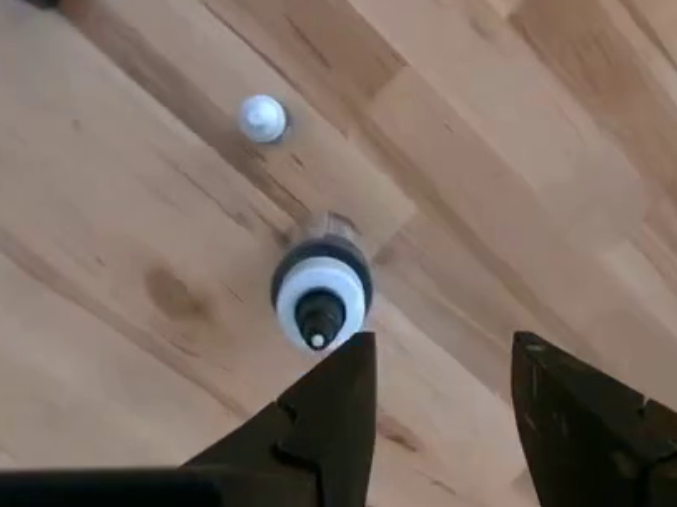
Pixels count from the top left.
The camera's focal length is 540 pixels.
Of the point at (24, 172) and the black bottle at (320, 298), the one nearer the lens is the black bottle at (320, 298).
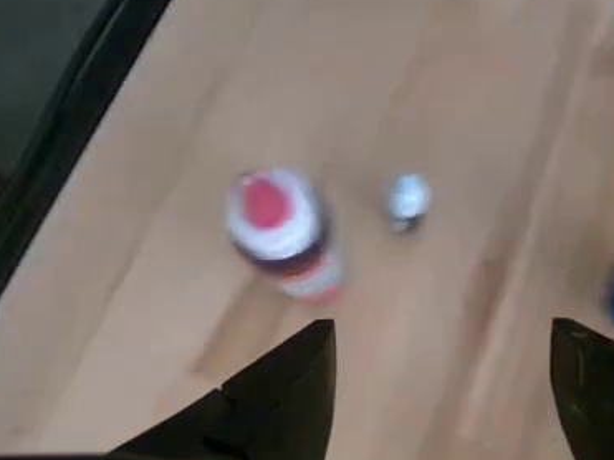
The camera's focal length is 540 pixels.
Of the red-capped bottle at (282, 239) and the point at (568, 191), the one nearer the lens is the red-capped bottle at (282, 239).
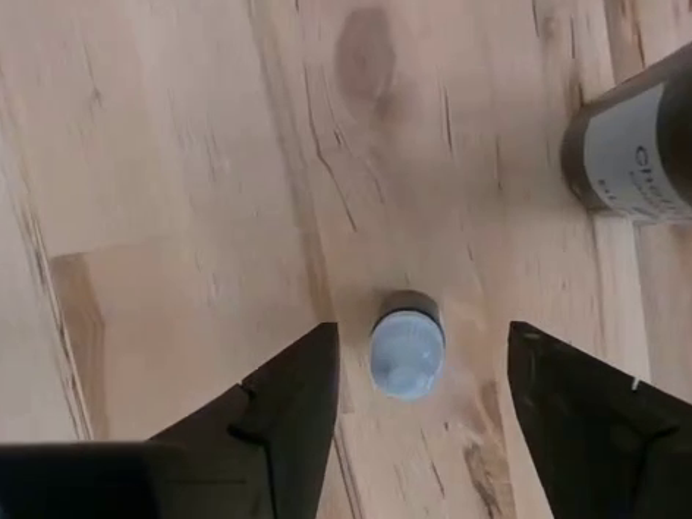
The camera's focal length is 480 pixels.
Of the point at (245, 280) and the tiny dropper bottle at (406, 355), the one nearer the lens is the tiny dropper bottle at (406, 355).
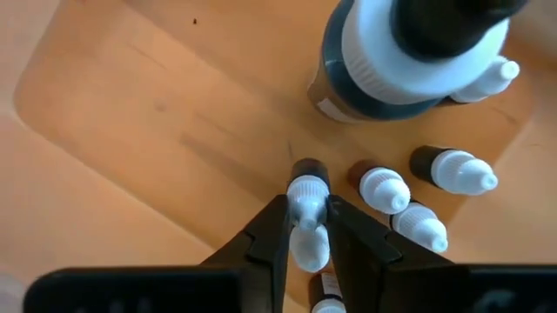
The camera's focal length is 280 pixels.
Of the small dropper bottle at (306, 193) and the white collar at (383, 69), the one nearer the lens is the white collar.
